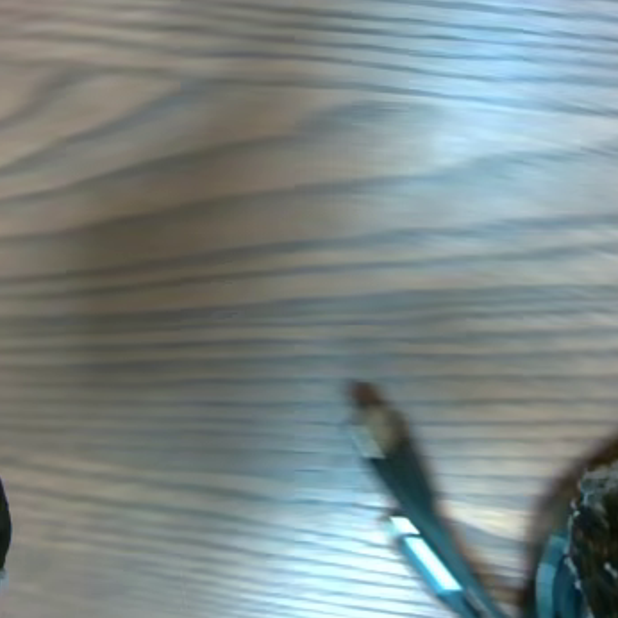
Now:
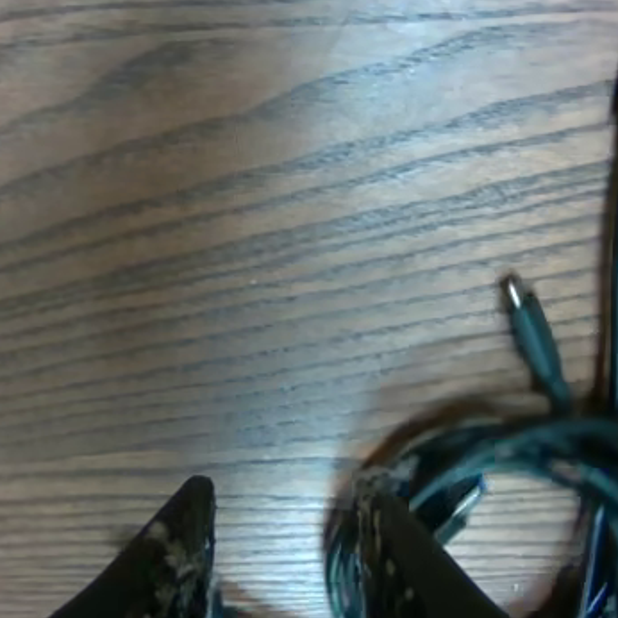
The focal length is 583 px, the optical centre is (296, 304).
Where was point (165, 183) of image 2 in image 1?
[330, 227]
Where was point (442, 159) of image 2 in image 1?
[600, 248]
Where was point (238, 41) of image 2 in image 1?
[430, 108]
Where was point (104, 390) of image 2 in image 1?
[226, 412]
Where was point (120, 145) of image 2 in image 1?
[296, 186]
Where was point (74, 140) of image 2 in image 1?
[254, 174]
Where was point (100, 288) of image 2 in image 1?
[246, 315]
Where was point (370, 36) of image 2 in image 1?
[557, 123]
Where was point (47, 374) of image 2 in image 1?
[175, 387]
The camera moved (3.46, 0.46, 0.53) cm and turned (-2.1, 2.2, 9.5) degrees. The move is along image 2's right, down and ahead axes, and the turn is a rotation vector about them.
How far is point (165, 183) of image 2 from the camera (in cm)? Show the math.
In image 1: (330, 227)
Lens distortion: small
Corrected for the turn = (330, 227) rotated by (2.1, -2.2, -9.5) degrees = (293, 203)
Shift in x = 293 - 165 = 128 px
Pixels from centre = 293 - 296 = -3 px
Depth = (focal length * move right - pixels from centre * move ahead) / shift = (583 * 3.46 - (-3) * 0.53) / 128 = (2017.18 - (-1.59)) / 128 = 2018.77 / 128 = 15.8 cm
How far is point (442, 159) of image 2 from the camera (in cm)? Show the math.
In image 1: (600, 248)
Lens distortion: small
Corrected for the turn = (600, 248) rotated by (2.1, -2.2, -9.5) degrees = (559, 181)
Shift in x = 559 - 442 = 117 px
Pixels from centre = 559 - 296 = 263 px
Depth = (focal length * move right - pixels from centre * move ahead) / shift = (583 * 3.46 - 263 * 0.53) / 117 = (2017.18 - 139.39) / 117 = 1877.79 / 117 = 16.0 cm
